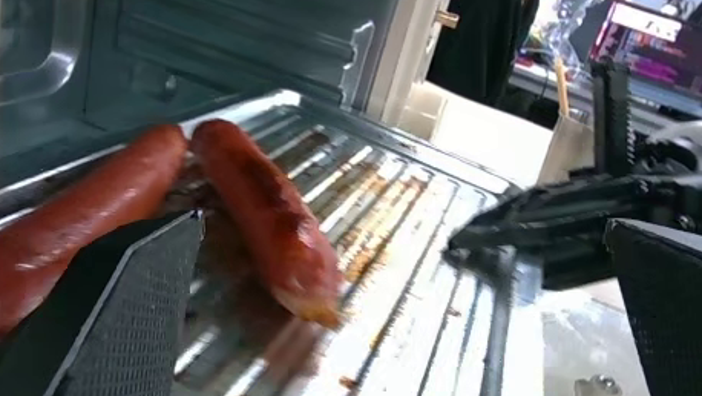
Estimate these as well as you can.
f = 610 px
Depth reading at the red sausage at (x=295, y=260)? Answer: ~18.8 centimetres
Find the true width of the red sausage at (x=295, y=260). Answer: ~2.4 centimetres
